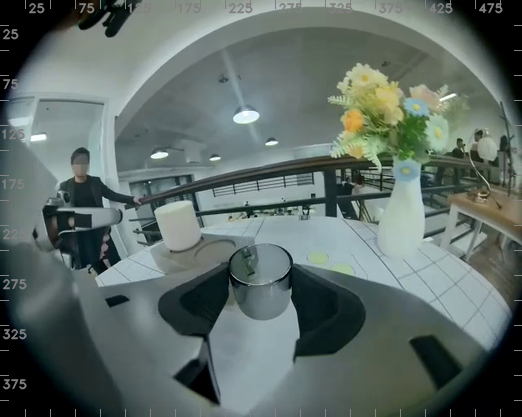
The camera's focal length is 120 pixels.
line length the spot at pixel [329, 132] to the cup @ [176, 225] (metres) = 5.82
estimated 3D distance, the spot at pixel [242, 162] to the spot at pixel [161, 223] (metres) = 5.92
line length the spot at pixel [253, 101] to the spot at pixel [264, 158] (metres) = 2.68
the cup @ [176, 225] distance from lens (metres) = 0.21
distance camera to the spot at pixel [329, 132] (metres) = 4.25
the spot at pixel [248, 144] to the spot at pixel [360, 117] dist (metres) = 5.76
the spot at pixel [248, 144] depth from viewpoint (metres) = 5.20
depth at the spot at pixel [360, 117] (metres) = 0.12
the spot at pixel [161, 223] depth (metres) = 0.20
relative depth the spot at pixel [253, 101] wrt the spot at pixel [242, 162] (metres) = -2.70
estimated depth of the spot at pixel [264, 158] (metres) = 5.51
